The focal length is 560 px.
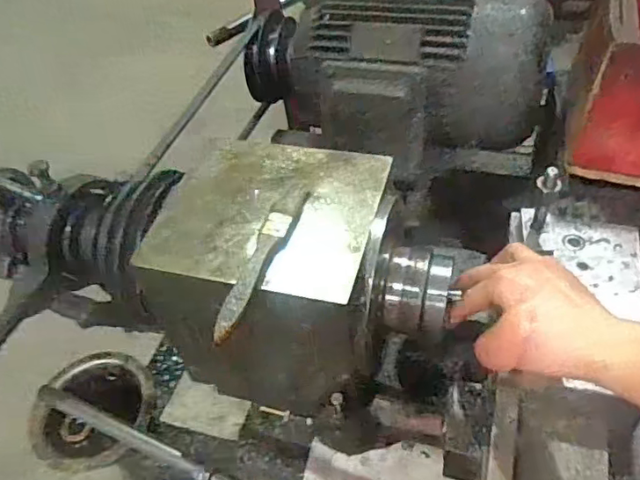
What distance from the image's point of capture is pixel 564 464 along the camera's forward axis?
432 mm

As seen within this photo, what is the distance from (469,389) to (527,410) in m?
0.057

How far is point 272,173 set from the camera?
0.482m

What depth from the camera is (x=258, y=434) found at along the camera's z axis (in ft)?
2.086

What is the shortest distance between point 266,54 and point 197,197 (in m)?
0.372

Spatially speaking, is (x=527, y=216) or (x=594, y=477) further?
(x=527, y=216)

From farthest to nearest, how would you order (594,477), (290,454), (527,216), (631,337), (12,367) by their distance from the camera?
(12,367) → (290,454) → (527,216) → (594,477) → (631,337)

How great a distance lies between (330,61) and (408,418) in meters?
0.417

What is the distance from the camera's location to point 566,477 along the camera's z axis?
16.74 inches

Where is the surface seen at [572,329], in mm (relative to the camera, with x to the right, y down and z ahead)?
(164, 58, 366)

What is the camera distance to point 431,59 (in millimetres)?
647

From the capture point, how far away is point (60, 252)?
0.526 meters

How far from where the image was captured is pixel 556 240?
0.529 meters

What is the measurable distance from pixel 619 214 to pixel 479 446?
396 millimetres

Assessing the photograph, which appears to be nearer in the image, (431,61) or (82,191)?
(82,191)

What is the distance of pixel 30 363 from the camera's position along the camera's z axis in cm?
127.8

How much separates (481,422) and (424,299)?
0.421 feet

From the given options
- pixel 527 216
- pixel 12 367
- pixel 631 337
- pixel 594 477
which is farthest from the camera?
pixel 12 367

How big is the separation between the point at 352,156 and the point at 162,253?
0.178 metres

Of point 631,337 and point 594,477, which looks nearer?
point 631,337

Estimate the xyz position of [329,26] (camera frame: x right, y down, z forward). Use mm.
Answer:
(11, -261, 690)

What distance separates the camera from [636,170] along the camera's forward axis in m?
0.580

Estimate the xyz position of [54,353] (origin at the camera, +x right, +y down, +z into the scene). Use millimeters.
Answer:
(-626, 268, 1325)
